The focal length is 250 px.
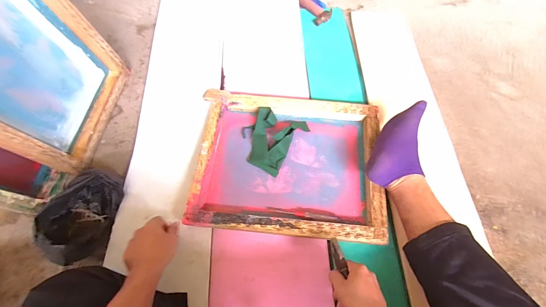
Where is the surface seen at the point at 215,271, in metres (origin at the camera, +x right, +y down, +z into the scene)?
(-0.130, 0.267, 0.559)

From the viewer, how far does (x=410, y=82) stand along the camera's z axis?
0.755 meters

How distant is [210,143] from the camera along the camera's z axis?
650 mm

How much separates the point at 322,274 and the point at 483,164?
1.721 feet

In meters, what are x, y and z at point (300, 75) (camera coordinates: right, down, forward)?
(0.088, -0.249, 0.785)

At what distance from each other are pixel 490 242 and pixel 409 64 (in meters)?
0.543

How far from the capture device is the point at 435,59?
0.802 m

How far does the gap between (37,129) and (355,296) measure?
0.753 meters

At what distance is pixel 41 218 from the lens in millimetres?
503

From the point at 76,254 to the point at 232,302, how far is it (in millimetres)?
337

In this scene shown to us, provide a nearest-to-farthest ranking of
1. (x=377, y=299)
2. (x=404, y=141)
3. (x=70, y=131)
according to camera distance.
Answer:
(x=377, y=299), (x=404, y=141), (x=70, y=131)

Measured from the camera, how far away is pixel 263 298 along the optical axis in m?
0.537

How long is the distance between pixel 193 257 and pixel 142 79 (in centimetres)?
57.5

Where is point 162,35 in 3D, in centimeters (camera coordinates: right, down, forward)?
(-36.6, -39.4, 82.1)

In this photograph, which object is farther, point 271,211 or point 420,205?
point 271,211

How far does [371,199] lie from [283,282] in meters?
0.279

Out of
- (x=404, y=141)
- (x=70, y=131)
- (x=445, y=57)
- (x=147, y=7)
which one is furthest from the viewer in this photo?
(x=147, y=7)

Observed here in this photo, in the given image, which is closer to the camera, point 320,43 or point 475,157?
point 475,157

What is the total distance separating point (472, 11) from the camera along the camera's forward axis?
865 mm

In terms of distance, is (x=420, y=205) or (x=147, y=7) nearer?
(x=420, y=205)

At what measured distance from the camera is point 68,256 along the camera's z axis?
0.497m

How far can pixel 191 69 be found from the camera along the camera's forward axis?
0.786m

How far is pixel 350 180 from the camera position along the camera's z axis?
2.090ft
